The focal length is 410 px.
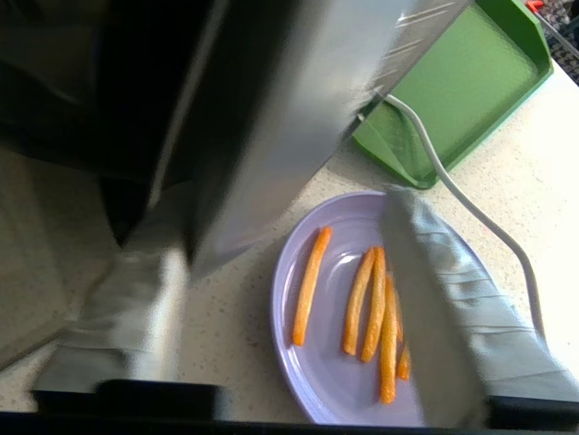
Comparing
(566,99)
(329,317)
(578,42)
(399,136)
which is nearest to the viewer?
(329,317)

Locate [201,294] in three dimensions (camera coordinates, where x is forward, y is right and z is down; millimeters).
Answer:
(238, -53, 46)

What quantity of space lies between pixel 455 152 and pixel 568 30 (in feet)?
2.33

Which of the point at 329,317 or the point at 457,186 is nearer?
the point at 329,317

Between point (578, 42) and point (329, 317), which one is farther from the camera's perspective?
point (578, 42)

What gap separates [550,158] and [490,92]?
0.320ft

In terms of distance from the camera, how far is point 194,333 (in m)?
0.23

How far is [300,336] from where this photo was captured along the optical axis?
9.47 inches

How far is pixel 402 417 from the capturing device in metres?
0.27

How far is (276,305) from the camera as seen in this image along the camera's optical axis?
229mm

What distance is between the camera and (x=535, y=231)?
0.41m

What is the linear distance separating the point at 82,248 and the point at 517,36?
566 mm

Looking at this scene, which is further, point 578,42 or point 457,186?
point 578,42

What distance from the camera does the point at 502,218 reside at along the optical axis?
39.7 cm

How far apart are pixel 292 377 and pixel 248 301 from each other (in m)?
0.05

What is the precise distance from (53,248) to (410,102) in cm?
33.5

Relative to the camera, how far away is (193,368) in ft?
0.72

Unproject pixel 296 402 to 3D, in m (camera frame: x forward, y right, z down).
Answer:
(0.235, 0.003, 0.107)

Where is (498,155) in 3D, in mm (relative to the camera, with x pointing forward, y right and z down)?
(433, 211, -64)

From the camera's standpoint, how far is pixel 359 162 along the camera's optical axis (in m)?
0.34

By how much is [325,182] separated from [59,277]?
0.646ft

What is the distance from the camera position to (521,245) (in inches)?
15.48

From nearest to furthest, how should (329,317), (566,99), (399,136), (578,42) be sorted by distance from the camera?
1. (329,317)
2. (399,136)
3. (566,99)
4. (578,42)
